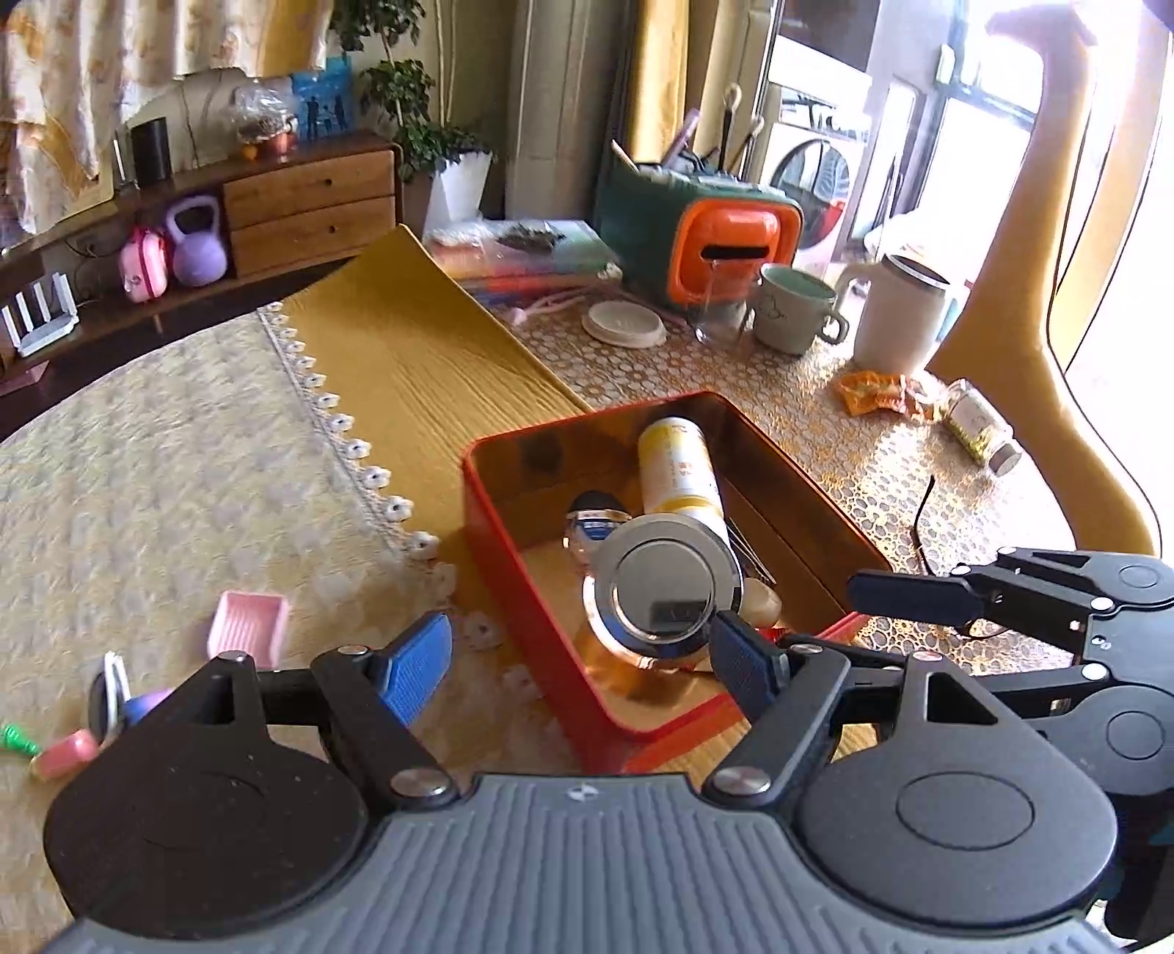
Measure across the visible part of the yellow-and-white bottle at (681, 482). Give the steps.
Real size ~ 4.5 cm
Endpoints: (640, 490), (716, 477)
Size in the image = sqrt((716 - 640)**2 + (490 - 477)**2) = 77 px
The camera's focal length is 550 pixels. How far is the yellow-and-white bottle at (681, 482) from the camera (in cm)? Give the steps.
Depth = focal length * real size / size in the image = 550 * 4.5 / 77 = 32.1 cm
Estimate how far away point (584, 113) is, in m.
1.368
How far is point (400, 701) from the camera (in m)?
0.104
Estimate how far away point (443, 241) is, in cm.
53.2
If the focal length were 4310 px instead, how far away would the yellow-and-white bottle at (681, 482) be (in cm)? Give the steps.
Depth = focal length * real size / size in the image = 4310 * 4.5 / 77 = 251.9 cm
